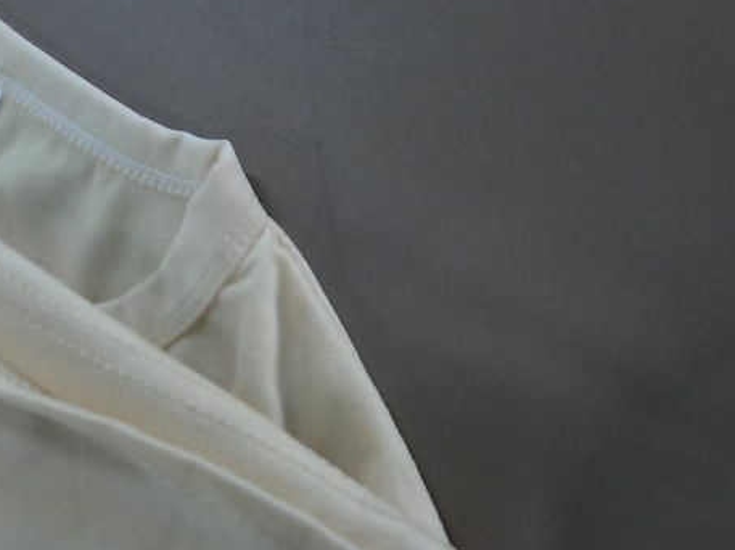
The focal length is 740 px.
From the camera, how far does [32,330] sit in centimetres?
17.7

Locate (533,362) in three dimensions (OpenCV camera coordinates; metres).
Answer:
(0.038, 0.020, 0.171)

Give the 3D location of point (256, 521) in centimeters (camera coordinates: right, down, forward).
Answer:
(-2.4, 5.3, 16.2)

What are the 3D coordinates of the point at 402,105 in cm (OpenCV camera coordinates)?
(0.9, -4.3, 18.5)

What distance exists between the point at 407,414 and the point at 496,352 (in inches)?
0.98

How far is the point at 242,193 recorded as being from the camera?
0.585 ft

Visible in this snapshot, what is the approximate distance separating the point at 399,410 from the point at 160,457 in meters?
0.055

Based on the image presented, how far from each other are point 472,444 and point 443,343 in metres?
0.024

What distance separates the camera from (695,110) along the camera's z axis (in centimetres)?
17.2

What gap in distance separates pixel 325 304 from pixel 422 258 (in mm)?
26

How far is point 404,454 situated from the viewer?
0.169 metres

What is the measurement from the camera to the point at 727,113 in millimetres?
171

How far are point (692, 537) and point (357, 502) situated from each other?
2.79 inches

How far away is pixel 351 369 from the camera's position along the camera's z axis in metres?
0.173

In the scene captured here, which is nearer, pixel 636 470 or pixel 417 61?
pixel 636 470

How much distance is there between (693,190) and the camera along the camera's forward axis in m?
0.170

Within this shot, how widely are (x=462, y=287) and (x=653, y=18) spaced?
0.260ft

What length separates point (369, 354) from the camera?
178 millimetres

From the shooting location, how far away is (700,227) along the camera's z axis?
169mm

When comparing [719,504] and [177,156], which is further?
[177,156]
